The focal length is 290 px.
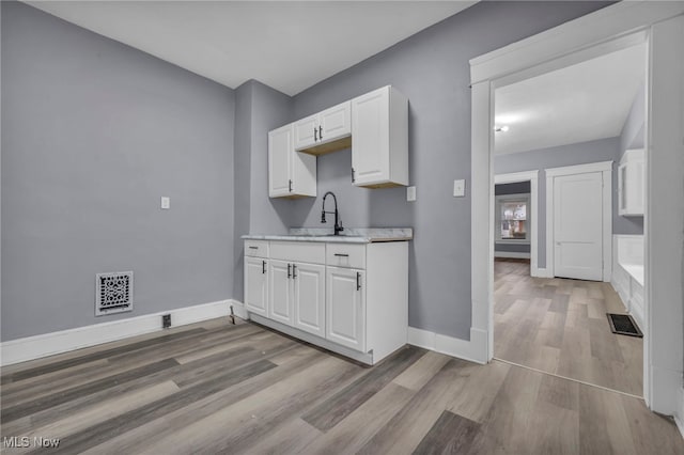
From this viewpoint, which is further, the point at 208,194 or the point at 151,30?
the point at 208,194

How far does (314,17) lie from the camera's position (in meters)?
2.23

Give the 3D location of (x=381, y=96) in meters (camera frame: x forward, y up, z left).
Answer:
(2.22, 1.02, -0.30)

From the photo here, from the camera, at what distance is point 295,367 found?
1.97 m

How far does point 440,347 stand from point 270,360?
4.18 feet

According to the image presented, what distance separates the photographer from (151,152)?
8.82 ft

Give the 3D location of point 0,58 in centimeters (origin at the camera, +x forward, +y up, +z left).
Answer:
(199, 118, 238)

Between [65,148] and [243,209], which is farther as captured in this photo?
[243,209]

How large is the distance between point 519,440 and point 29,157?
350 centimetres

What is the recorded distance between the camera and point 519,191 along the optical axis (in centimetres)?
950

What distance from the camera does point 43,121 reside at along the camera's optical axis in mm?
2156

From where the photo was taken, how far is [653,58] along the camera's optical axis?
1459 mm

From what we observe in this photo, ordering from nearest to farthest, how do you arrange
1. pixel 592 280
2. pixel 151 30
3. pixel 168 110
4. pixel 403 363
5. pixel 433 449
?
pixel 433 449 < pixel 403 363 < pixel 151 30 < pixel 168 110 < pixel 592 280

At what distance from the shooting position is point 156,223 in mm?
2717

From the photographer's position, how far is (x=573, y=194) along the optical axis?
5.38 m

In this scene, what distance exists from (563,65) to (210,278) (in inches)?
137

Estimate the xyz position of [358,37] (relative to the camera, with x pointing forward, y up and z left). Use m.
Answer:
(2.45, 1.62, -0.14)

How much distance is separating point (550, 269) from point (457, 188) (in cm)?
489

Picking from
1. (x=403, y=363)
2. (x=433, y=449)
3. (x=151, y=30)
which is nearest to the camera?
(x=433, y=449)

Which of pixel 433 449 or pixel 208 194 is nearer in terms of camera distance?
pixel 433 449

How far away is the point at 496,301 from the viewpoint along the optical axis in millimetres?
3699

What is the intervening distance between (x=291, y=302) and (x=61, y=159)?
2.12m

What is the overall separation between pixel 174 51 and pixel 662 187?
12.1 feet
